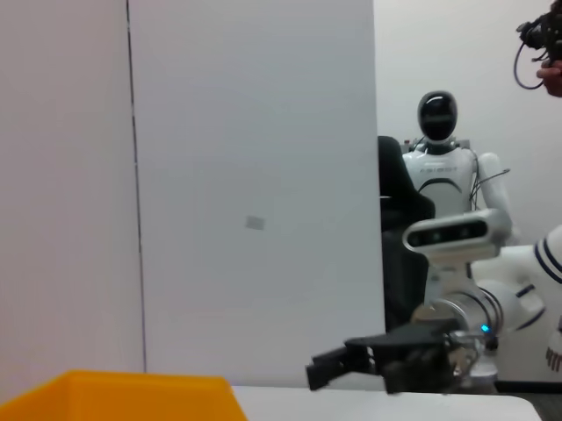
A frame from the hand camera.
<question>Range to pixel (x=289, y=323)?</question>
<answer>854 mm</answer>
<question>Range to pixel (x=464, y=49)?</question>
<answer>2498 mm</answer>
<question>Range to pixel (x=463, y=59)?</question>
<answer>2502 mm</answer>
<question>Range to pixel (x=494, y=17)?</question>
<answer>2467 mm</answer>
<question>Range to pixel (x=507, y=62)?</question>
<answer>2465 mm</answer>
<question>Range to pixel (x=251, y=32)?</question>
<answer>838 mm</answer>
